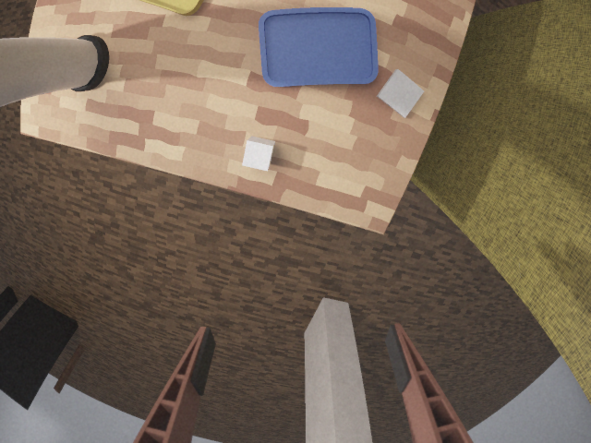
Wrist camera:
From the look of it, the tile seen at (400, 93) is 312mm from the camera.
The actual distance between the cube seen at (259, 153) and the tile seen at (400, 93) is close to 200mm.
In this image, the depth of the tray seen at (318, 46) is roughly 293mm.
